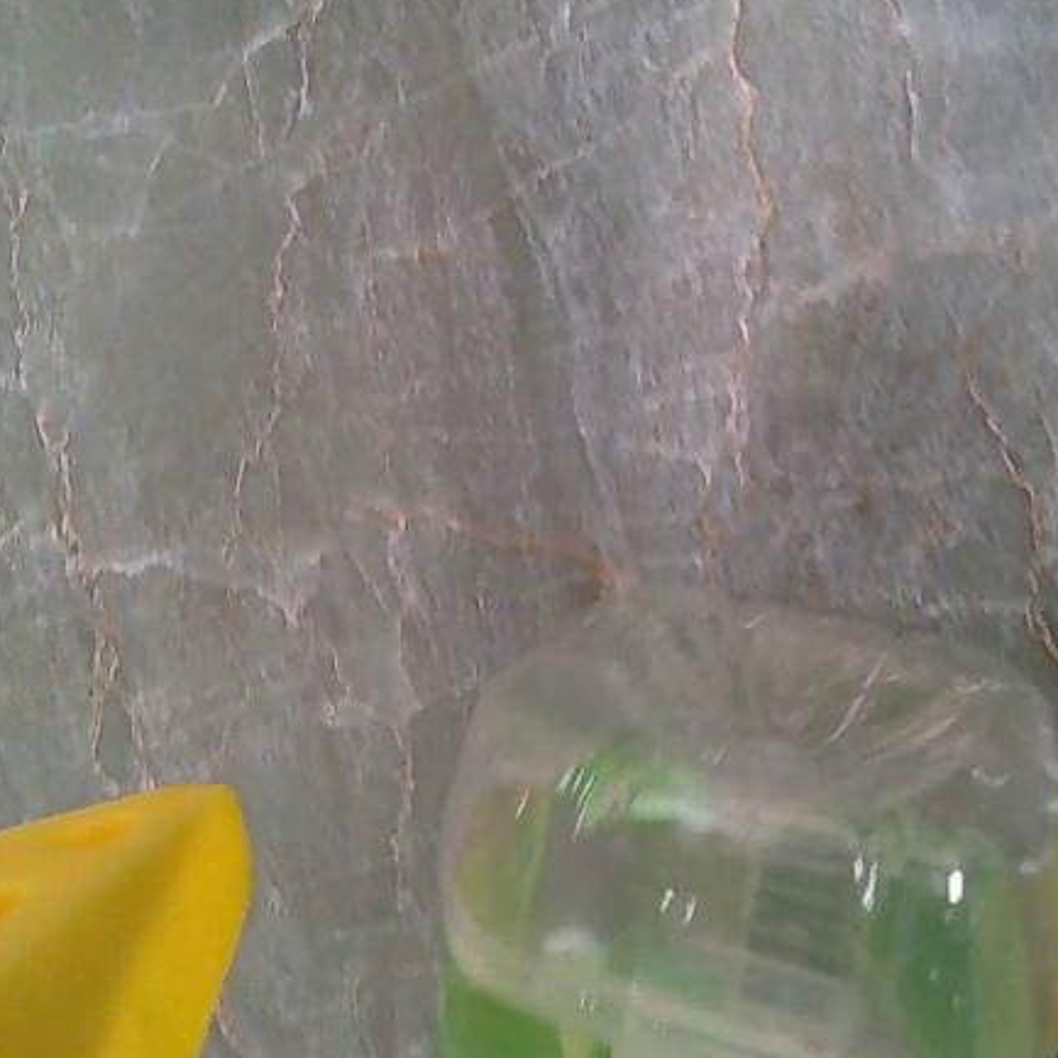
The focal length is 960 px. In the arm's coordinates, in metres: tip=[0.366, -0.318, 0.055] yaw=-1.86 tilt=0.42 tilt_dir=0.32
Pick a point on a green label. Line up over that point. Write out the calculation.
Green label: at (763, 866)
Spot straight below the gripper: (652, 829)
Gap right in the picture ~ 0.010 m
Gap up in the picture ~ -0.003 m
Picture right, in the arm's axes = (cos(yaw), sin(yaw)) = (cos(-1.86), sin(-1.86)) = (-0.285, -0.958)
Picture up, in the arm's axes = (-sin(yaw), cos(yaw)) = (0.958, -0.285)
Move = gap right * picture right + gap up * picture up = 0.010 * (-0.285, -0.958) + (-0.003) * (0.958, -0.285) = (-0.006, -0.009) m
Target = tip + move = (0.366, -0.318) + (-0.006, -0.009) = (0.360, -0.327) m
Distance to move = sqrt((-0.006)**2 + (-0.009)**2) = 0.011 m
Lined up already (within 0.02 m)? 0.011 < 0.02, so yes
